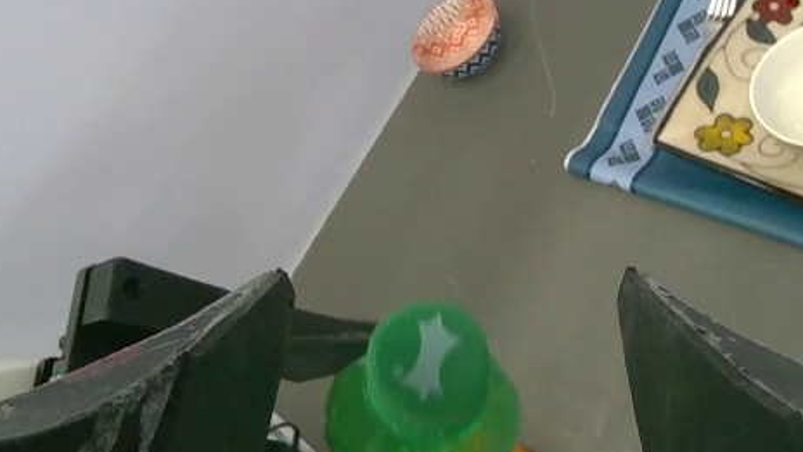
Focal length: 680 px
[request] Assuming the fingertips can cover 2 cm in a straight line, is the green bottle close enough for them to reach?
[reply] No
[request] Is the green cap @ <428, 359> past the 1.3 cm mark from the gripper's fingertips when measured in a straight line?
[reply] Yes
